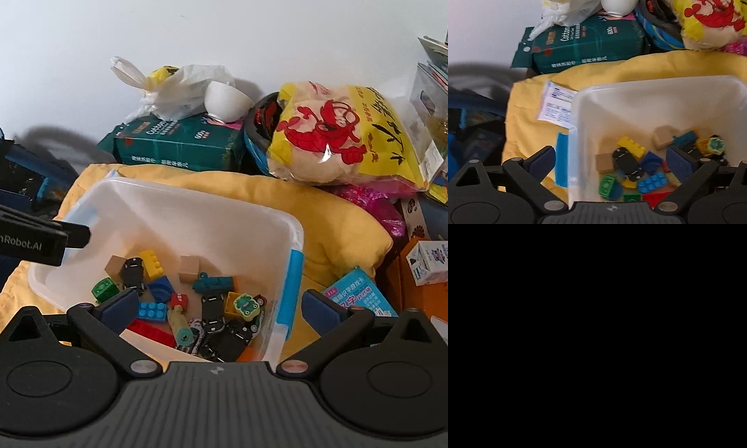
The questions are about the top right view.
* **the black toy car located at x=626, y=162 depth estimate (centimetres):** 31
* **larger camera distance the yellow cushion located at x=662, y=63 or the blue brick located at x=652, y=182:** yellow cushion
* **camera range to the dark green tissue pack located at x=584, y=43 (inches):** 16
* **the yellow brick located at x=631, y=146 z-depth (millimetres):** 336
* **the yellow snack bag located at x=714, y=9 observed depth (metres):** 0.31
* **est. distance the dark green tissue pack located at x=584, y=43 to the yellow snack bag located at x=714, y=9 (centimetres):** 29
